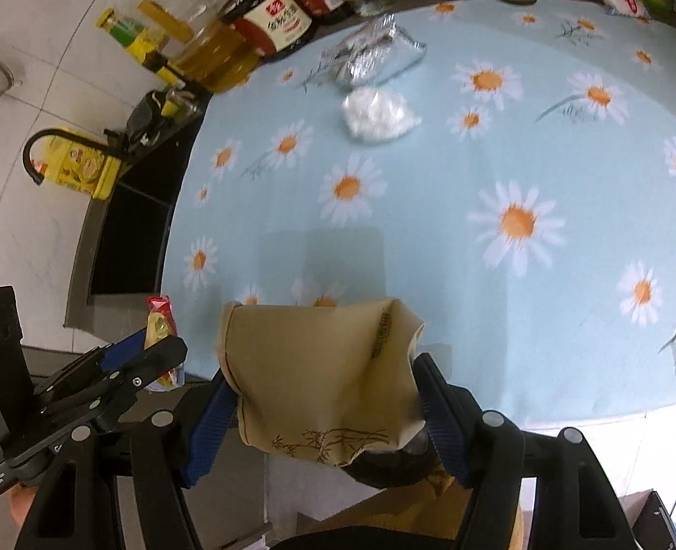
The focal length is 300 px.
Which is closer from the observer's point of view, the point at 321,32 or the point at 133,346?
the point at 133,346

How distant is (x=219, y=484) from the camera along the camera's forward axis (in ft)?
3.079

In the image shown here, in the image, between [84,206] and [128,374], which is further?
[84,206]

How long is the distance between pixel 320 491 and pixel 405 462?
0.781 meters

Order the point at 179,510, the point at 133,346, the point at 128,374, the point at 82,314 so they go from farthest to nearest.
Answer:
1. the point at 82,314
2. the point at 133,346
3. the point at 128,374
4. the point at 179,510

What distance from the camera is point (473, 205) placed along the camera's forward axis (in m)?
0.187

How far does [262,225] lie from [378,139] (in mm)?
131

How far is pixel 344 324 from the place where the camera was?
0.097 m

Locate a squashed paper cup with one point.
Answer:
(319, 377)

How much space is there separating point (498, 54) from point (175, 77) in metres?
0.494

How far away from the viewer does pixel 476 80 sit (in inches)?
7.98

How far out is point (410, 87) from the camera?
23.2cm

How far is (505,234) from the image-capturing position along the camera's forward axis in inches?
6.80

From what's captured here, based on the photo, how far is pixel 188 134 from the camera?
46.4 centimetres

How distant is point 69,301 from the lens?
0.532 metres

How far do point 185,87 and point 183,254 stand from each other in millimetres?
329

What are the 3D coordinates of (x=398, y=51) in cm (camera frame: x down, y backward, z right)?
(-19.5, -20.6, 5.5)

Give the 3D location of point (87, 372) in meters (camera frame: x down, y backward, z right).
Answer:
(0.069, -0.152, -0.181)
